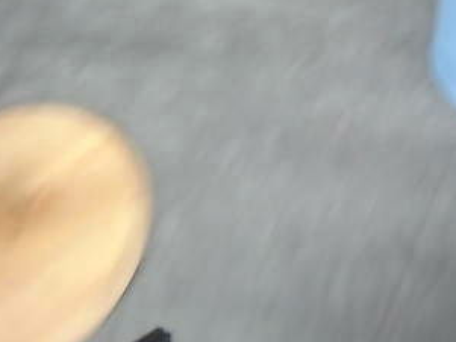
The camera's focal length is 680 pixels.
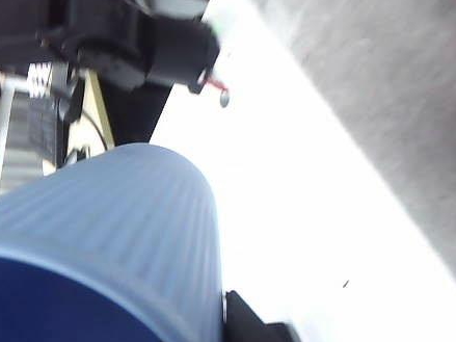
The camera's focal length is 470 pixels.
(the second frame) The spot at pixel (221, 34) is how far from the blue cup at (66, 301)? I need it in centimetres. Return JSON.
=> {"result_cm": 32.4}
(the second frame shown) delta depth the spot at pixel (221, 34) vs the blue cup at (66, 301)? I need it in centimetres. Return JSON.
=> {"result_cm": 27.9}
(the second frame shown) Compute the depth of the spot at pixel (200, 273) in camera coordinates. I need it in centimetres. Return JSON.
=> {"result_cm": 9.6}
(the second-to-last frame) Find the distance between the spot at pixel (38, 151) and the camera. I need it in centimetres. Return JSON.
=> {"result_cm": 39.2}
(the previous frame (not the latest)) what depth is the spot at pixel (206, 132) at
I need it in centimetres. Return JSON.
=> {"result_cm": 38.7}
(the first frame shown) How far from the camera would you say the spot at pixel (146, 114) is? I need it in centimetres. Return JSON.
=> {"result_cm": 40.4}
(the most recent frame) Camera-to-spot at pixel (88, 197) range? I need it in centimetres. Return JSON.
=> {"result_cm": 9.6}
